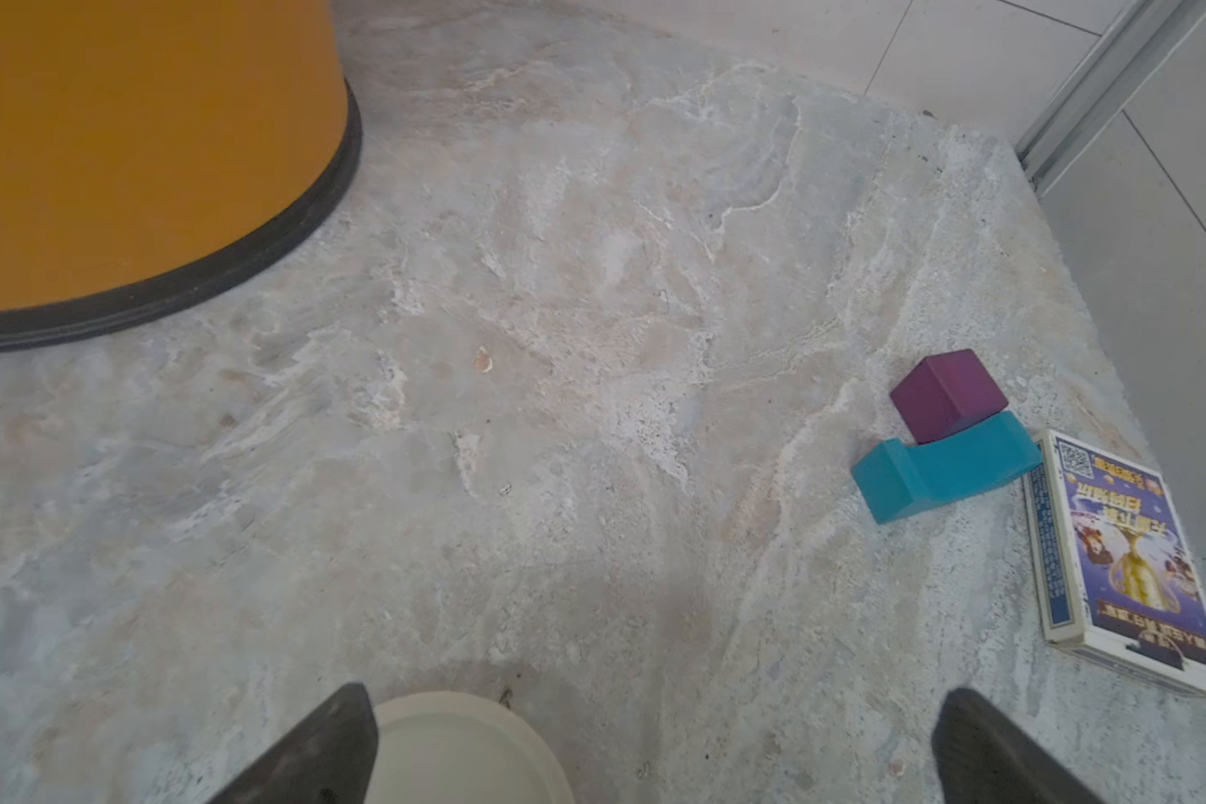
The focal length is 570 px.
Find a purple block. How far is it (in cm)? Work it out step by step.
Pixel: (947, 394)
Endpoints: (902, 417), (987, 371)
Apparent span = √((987 − 902)² + (417 − 371)²) = 97 px
Real span ≈ 4.3 cm
Distance from the camera = focal length × real span / apparent span = 570 × 4.3 / 97 = 25.3 cm
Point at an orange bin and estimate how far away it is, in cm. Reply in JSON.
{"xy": [89, 69], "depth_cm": 16.6}
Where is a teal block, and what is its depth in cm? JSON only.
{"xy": [945, 468], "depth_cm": 24.6}
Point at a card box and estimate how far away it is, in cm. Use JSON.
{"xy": [1125, 561], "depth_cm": 24.0}
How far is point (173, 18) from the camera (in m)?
0.176
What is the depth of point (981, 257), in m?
0.373
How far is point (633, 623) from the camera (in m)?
0.194
